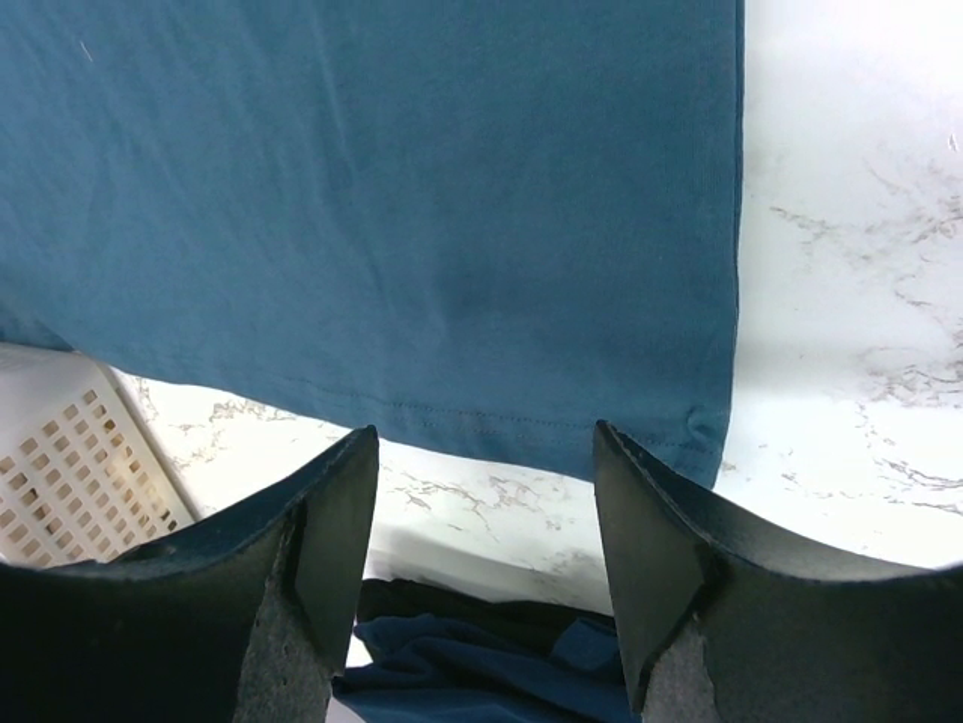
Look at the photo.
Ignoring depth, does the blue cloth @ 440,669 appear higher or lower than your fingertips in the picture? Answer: Lower
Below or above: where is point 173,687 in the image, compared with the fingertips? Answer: Below
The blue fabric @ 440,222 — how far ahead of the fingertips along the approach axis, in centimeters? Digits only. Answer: 8
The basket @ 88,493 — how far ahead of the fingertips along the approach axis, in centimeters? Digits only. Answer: 7
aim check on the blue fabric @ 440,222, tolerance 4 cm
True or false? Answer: True
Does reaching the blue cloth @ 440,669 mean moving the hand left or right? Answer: left
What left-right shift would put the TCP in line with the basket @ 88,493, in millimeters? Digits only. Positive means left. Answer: 223
